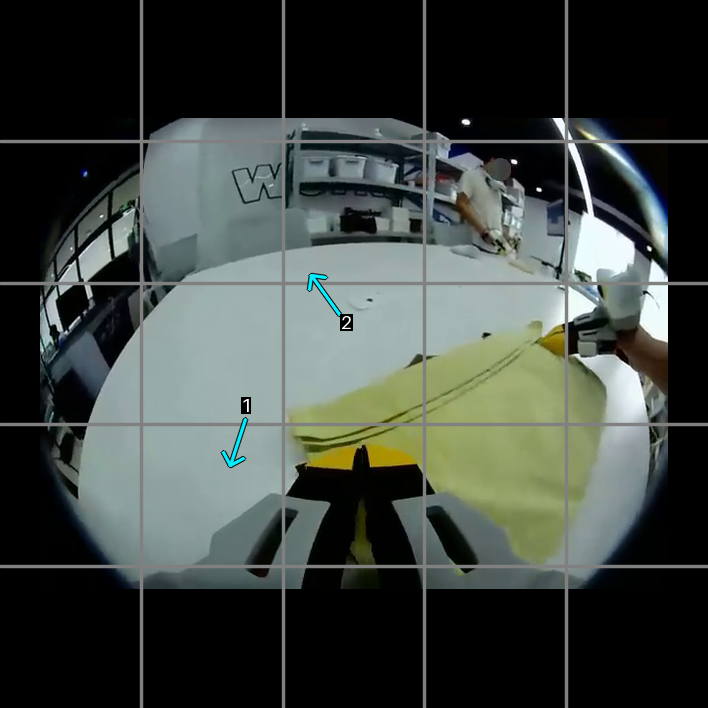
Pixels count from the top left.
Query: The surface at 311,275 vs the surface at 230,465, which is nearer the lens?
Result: The surface at 230,465
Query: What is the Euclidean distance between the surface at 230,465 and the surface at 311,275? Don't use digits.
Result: Thirty-nine centimetres
